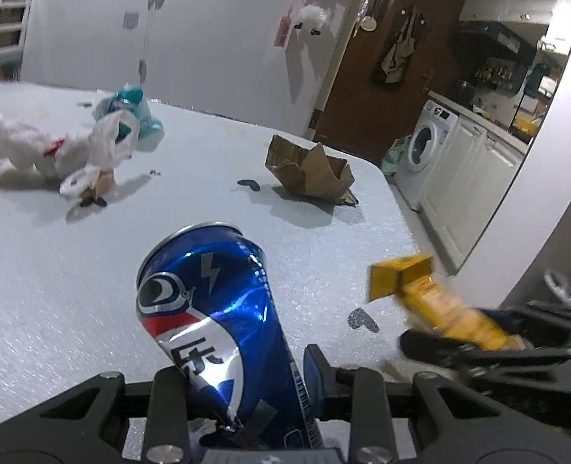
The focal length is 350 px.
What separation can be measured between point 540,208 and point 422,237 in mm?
1054

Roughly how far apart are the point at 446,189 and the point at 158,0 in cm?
202.6

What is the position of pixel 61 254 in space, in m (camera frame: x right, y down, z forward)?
(-0.168, 0.013, 0.228)

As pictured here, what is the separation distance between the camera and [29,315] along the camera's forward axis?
175 millimetres

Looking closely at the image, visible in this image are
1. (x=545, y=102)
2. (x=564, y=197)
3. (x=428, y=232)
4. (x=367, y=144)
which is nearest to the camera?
(x=564, y=197)

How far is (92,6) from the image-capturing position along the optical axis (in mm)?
907

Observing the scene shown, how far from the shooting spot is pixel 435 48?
273.1cm

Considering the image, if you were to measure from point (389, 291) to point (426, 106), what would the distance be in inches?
117.68

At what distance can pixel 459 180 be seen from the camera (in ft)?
6.816

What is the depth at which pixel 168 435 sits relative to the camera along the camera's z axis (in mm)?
62

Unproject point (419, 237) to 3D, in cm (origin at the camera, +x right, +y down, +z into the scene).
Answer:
(90.3, 2.3, 227.1)

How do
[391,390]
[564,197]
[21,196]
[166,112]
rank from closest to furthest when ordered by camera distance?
[391,390], [21,196], [166,112], [564,197]

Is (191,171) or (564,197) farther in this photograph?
(564,197)

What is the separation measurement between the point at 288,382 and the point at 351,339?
0.156m

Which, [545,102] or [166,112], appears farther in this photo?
[545,102]

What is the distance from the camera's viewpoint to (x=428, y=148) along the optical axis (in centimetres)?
253.4

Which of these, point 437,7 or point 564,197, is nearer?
point 564,197

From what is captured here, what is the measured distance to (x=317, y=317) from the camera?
257 mm

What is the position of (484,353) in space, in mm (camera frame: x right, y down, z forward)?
(101, 58, 149)

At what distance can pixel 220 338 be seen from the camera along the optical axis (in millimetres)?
100

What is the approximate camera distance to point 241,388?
0.304 ft

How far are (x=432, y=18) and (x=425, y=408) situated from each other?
348.0cm

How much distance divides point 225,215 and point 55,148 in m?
0.184
